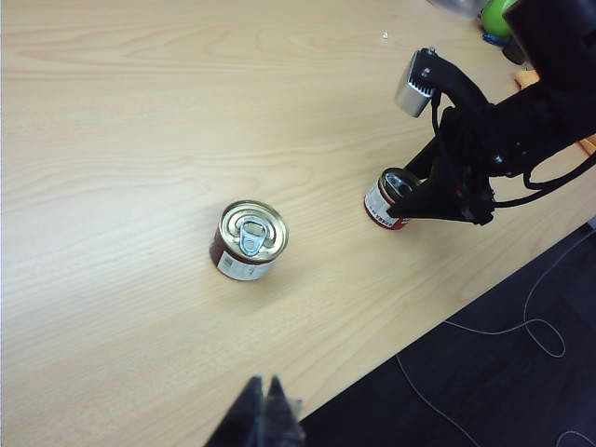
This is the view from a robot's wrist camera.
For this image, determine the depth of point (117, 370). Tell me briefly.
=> Somewhere near 268 millimetres.
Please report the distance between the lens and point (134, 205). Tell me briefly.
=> The depth is 341 millimetres.
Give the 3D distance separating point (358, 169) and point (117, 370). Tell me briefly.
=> It comes to 319 millimetres.
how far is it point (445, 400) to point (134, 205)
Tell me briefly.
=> It comes to 1278 millimetres.
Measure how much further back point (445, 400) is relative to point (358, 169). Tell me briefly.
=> 849 millimetres, approximately.
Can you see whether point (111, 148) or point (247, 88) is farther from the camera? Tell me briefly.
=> That would be point (247, 88).
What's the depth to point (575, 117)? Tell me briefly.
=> Looks like 307 millimetres.
